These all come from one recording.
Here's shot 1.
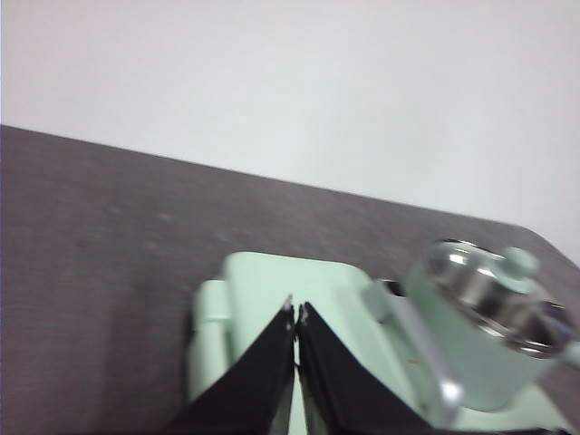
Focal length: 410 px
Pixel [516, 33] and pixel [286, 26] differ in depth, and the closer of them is pixel [286, 26].
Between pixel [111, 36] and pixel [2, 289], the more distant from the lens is pixel [111, 36].
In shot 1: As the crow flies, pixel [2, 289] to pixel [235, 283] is 8.6 inches.
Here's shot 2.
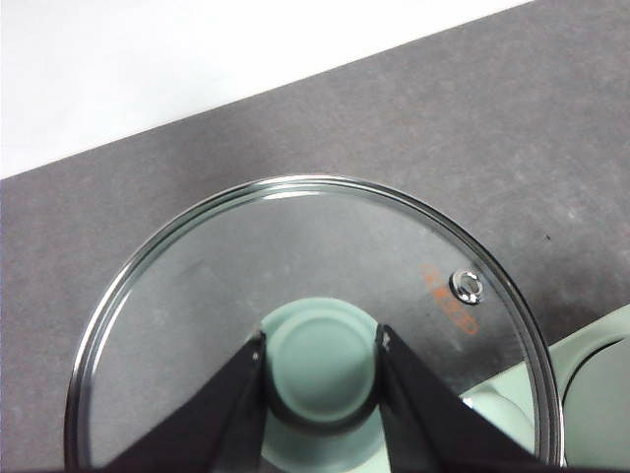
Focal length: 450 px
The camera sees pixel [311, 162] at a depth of 18.7 inches.
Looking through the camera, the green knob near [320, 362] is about 4.1 inches away.
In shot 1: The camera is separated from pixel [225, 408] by 2.9 inches.
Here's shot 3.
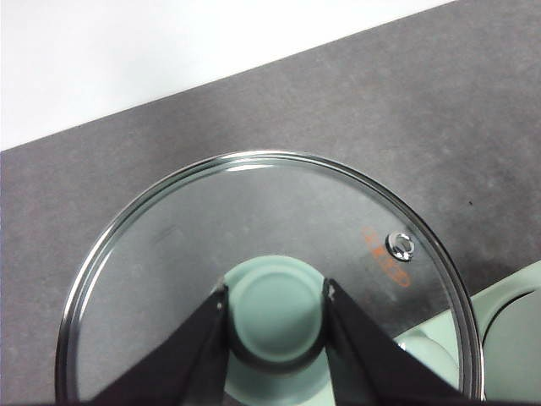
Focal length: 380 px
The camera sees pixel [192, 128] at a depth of 18.8 inches.
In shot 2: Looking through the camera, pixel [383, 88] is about 20.7 inches away.
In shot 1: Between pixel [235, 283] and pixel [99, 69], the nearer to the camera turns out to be pixel [235, 283].
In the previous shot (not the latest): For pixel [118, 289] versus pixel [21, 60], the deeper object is pixel [21, 60].
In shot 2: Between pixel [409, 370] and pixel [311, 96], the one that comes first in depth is pixel [409, 370].
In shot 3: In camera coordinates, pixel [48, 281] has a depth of 15.1 inches.
